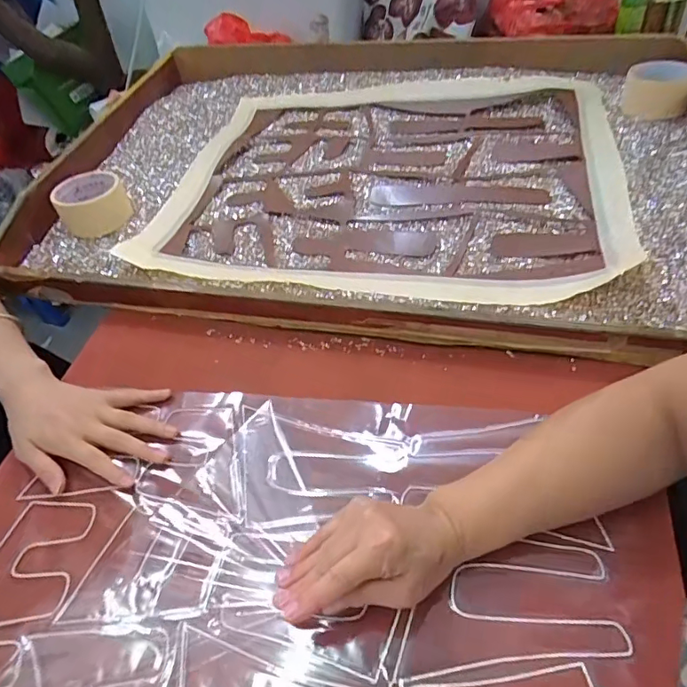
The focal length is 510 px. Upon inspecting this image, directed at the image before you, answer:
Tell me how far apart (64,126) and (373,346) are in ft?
4.209

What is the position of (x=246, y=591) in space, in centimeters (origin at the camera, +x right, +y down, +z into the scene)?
(-7.4, 19.0, 39.4)

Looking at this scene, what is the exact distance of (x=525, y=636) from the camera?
0.365 meters

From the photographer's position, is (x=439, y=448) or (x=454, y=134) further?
(x=454, y=134)

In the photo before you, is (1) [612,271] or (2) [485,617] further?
(1) [612,271]

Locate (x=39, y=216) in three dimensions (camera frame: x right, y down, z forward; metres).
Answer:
(-0.429, -0.180, 0.726)

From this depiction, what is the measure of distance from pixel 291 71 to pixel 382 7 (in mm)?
530

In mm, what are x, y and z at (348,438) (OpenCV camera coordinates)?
(5, 90, 486)

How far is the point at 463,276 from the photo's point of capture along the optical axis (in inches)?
23.54

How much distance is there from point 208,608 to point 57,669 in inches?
4.40

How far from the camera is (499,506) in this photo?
37.8 centimetres

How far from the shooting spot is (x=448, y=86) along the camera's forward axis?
822mm

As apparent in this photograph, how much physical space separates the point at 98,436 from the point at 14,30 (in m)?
1.157

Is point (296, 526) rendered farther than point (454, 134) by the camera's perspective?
No

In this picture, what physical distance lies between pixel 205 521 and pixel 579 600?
0.303 m

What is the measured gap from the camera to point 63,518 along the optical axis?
452 millimetres

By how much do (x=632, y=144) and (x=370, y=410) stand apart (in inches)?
20.67

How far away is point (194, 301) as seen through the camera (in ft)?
1.940

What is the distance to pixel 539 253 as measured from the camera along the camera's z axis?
0.596 m

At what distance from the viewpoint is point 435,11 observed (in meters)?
1.043

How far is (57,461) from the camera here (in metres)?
0.479

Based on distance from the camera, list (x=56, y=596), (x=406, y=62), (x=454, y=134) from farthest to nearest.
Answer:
1. (x=406, y=62)
2. (x=454, y=134)
3. (x=56, y=596)

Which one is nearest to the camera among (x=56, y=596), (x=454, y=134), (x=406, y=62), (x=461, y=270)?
(x=56, y=596)
